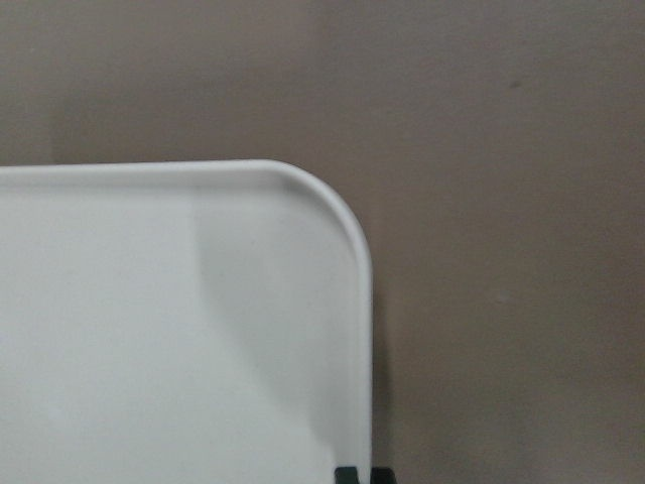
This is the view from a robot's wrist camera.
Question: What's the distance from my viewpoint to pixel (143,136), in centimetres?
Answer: Approximately 26.3 centimetres.

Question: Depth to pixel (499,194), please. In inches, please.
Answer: Estimated at 8.1 inches.

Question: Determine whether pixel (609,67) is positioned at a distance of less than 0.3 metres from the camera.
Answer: Yes

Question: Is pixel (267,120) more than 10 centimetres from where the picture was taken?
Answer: Yes

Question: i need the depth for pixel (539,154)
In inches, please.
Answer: Roughly 7.7 inches.

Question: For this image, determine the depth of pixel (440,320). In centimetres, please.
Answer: About 22.4 centimetres.

